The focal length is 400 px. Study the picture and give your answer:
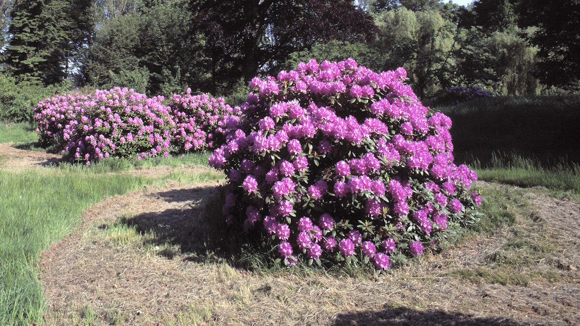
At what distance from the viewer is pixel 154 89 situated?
24984 millimetres

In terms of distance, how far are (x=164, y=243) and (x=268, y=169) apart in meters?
1.63

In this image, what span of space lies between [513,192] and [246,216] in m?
3.54

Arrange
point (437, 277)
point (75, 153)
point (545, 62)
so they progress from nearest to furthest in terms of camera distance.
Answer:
point (437, 277) < point (75, 153) < point (545, 62)

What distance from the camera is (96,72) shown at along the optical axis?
24.8m

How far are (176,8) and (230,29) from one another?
11454 mm

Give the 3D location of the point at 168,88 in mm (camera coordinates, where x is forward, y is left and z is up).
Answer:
(22469, 6792, 4159)

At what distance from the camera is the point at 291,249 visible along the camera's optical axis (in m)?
3.53

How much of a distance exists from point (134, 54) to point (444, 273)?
87.8 ft

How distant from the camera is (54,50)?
102ft

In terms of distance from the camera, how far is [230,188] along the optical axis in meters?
4.25

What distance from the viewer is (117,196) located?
6.11 m

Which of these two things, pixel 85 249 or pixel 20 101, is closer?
pixel 85 249

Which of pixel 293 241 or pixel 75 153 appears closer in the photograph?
pixel 293 241

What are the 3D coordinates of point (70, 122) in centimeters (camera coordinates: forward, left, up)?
(1045, 571, 104)

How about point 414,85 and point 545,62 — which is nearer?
point 545,62

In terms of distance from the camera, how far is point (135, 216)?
17.2 ft

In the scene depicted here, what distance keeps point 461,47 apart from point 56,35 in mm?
28322

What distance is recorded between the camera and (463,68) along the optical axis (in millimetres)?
18156

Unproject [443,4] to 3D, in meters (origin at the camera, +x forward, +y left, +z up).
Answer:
(50.50, -19.27, 19.91)

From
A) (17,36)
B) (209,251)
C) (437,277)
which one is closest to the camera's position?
(437,277)

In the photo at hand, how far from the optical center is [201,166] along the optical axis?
28.6 feet

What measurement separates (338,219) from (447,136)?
5.45 ft
